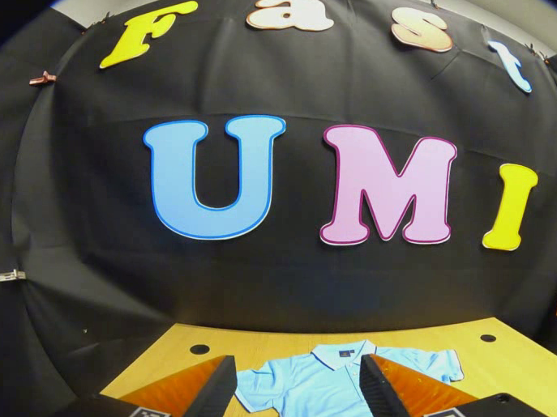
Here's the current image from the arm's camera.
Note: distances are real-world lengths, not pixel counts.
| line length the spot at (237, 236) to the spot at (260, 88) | 40cm |
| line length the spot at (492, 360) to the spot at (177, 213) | 89cm |
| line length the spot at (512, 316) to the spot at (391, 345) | 52cm |
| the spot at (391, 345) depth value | 55cm |
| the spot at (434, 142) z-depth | 56cm |
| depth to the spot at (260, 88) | 57cm |
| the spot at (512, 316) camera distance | 55cm |
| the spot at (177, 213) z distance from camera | 58cm |
